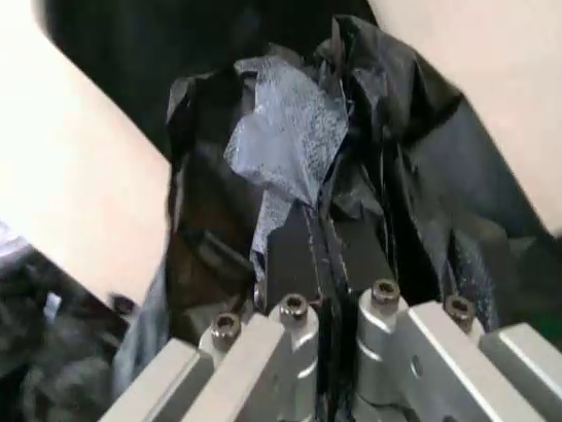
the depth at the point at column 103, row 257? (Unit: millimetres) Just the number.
667
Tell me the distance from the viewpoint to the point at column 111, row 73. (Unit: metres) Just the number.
0.411
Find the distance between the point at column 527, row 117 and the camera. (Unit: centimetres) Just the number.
41.3
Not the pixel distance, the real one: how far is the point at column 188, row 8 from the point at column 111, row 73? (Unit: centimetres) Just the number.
12.6
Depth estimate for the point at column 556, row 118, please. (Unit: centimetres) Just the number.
40.9
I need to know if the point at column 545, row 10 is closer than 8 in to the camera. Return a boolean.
false
